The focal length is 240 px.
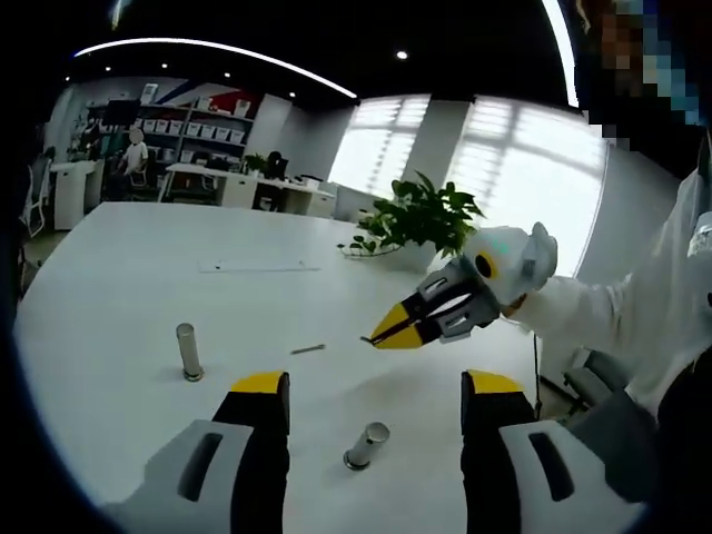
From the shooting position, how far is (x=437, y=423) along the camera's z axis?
246mm

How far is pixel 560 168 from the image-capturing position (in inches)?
63.78

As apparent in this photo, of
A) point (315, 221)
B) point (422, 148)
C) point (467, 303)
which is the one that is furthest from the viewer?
point (422, 148)

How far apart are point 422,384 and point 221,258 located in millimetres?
472

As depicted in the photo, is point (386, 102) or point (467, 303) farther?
point (386, 102)

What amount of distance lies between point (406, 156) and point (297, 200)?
172.1cm

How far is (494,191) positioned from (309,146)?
4216 millimetres

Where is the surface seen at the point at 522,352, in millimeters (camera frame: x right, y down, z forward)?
(402, 214, 507)

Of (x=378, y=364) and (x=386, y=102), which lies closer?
(x=378, y=364)

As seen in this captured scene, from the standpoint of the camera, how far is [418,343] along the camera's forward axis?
0.224m

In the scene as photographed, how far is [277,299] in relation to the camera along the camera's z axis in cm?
39.5

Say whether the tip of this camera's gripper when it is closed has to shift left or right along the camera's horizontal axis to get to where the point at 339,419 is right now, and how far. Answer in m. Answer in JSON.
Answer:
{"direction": "left", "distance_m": 0.037}

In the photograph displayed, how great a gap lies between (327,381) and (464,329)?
0.570 ft

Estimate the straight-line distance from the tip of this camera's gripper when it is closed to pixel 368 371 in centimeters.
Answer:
21.0

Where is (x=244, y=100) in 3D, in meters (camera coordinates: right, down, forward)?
(-2.718, -3.657, 3.487)

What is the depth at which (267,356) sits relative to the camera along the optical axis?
266 millimetres

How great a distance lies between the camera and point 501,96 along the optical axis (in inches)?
75.40

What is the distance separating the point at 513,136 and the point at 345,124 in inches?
125.44

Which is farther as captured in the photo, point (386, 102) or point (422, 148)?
point (386, 102)

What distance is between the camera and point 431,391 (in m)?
0.303

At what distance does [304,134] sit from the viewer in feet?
15.802

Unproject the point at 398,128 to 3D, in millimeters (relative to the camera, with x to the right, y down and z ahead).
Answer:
(419, -2171, 3085)

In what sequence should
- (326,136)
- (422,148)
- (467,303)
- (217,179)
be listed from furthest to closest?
(326,136) → (217,179) → (422,148) → (467,303)

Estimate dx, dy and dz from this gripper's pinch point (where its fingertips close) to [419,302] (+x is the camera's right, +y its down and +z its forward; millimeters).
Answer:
(47, -27, 126)

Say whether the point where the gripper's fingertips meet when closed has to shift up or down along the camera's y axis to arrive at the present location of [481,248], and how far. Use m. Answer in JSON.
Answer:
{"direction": "up", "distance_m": 0.078}

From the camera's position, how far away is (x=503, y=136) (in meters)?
2.008

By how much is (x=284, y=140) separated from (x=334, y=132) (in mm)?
1384
